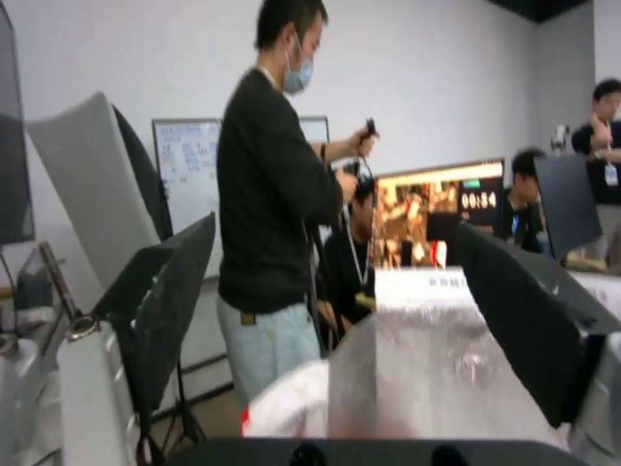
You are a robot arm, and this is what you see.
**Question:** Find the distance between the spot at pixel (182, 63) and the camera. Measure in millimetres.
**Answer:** 2494

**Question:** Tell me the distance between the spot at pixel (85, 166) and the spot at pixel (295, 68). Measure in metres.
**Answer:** 0.901

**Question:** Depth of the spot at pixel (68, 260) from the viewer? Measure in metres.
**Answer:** 2.104

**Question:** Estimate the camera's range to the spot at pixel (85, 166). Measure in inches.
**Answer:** 50.1

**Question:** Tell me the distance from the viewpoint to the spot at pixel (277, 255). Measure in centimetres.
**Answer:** 96.9

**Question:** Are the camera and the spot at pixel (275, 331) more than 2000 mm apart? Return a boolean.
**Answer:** False

